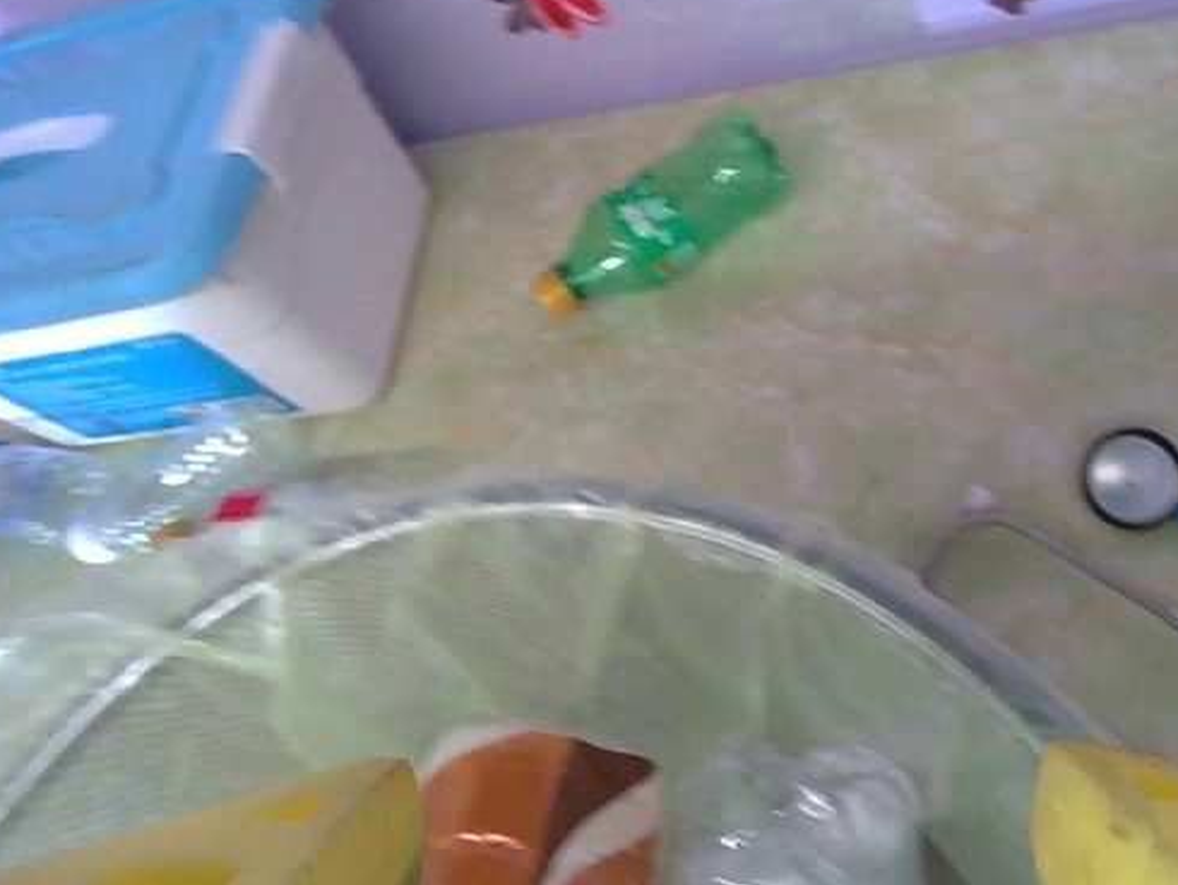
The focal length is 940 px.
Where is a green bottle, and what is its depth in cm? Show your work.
Position in the image: (667, 220)
Endpoints: (542, 304), (775, 145)
Apparent size = sqrt((775 - 542)^2 + (304 - 145)^2) = 282 px
True size ≈ 16.2 cm
Depth = focal length * true size / apparent size = 940 * 16.2 / 282 = 54.0 cm
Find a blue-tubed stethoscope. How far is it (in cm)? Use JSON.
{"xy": [1133, 479], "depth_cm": 41.2}
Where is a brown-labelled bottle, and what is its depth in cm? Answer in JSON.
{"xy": [537, 845], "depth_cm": 20.0}
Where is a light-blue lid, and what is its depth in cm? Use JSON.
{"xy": [128, 236], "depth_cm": 45.1}
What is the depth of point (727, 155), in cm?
53.4
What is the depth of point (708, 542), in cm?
16.9
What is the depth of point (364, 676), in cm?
21.1
